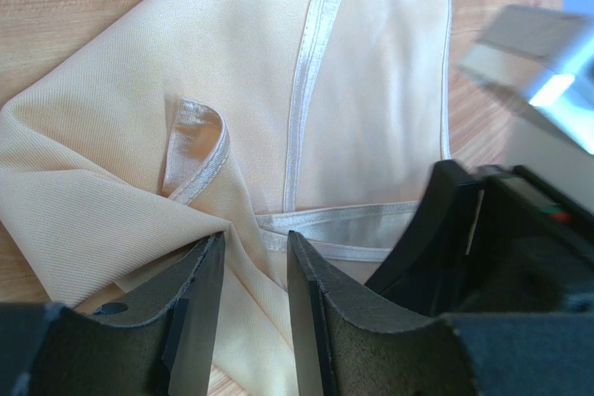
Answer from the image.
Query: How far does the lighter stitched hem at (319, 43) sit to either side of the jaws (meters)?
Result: 0.032 meters right.
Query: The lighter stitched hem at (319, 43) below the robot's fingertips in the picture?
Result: No.
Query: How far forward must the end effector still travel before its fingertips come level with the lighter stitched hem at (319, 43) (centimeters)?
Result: The lighter stitched hem at (319, 43): 9.6 centimeters.
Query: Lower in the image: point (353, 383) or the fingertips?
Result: Point (353, 383) is lower in the image.
